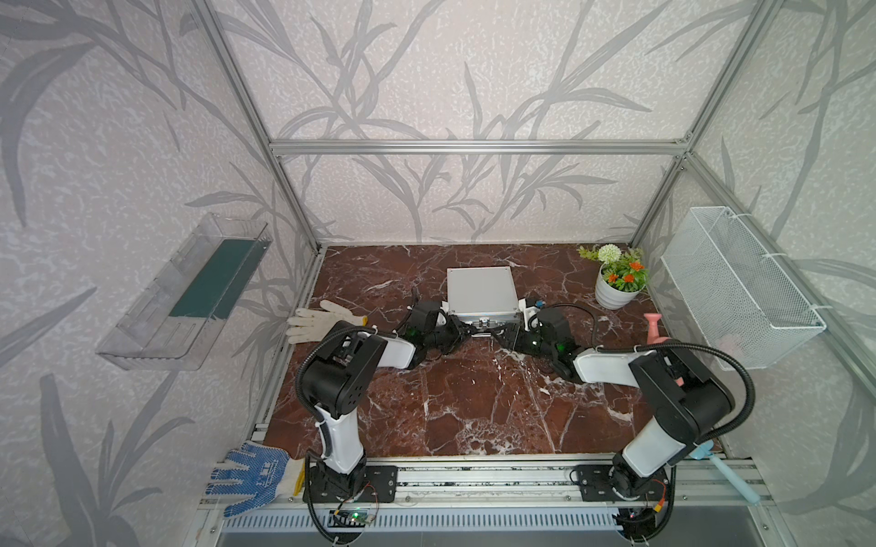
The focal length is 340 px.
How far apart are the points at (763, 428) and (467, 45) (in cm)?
111.1
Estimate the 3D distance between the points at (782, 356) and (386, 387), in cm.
89.0
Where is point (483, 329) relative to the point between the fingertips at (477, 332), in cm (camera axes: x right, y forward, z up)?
2.0, 3.2, 0.4
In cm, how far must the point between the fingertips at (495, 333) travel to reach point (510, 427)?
23.7
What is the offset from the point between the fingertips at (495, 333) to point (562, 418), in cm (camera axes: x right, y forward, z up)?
16.3, -7.6, -20.1
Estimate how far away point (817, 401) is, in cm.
64.1
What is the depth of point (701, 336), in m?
0.77
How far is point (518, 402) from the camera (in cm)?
87.3
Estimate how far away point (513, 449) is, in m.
0.80
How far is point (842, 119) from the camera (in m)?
0.60
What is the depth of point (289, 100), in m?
0.88
